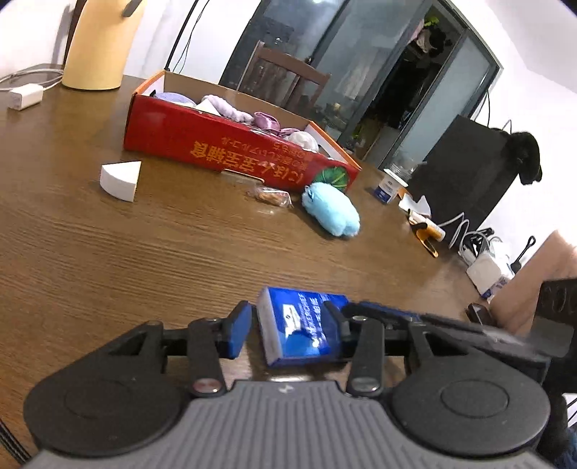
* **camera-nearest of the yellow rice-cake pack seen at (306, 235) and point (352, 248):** Yellow rice-cake pack not found.
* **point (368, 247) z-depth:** 0.37 meters.
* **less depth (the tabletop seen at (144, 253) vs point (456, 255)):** The tabletop seen at (144, 253).
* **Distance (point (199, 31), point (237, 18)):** 0.27 meters.
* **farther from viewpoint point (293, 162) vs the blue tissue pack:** Point (293, 162).
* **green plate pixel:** Not found.
